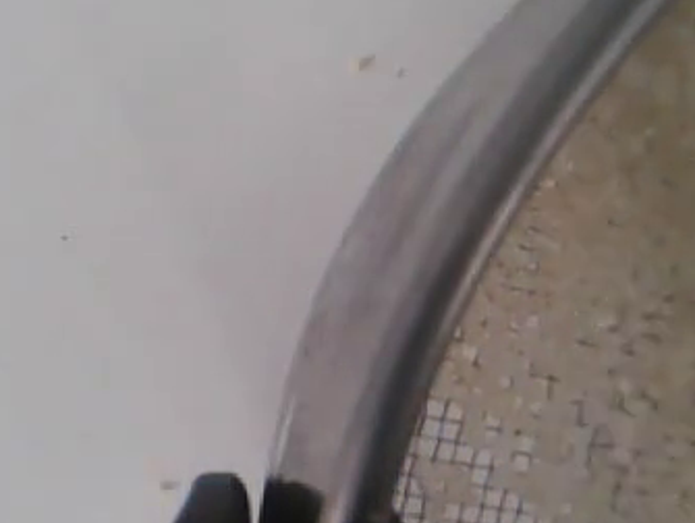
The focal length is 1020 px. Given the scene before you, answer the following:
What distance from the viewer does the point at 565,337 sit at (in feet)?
0.43

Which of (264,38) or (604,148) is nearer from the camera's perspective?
(604,148)

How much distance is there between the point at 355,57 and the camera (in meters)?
0.16

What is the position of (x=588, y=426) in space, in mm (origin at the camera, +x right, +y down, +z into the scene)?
(31, 21, 133)

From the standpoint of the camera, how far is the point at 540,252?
12.7 cm

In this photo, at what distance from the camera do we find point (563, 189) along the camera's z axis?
0.412ft

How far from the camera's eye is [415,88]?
15.8cm

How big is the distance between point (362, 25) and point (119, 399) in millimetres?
68

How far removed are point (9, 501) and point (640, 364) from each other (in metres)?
0.09

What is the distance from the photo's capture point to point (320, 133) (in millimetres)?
156

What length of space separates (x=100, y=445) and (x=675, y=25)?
0.10 m

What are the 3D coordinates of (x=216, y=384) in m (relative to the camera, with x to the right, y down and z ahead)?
(-0.020, 0.019, 0.156)

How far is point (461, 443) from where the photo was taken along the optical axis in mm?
132

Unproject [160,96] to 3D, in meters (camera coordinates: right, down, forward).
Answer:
(-0.028, -0.025, 0.151)

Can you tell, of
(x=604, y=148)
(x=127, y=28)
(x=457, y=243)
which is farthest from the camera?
(x=127, y=28)

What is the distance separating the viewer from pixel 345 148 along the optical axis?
0.514ft

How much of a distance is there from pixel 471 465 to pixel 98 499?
2.34 inches

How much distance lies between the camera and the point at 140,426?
0.15m

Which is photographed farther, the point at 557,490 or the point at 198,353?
the point at 198,353

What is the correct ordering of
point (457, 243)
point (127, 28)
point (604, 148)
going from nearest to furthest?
point (457, 243), point (604, 148), point (127, 28)

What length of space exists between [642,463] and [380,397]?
64 millimetres

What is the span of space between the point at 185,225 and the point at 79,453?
0.126 ft
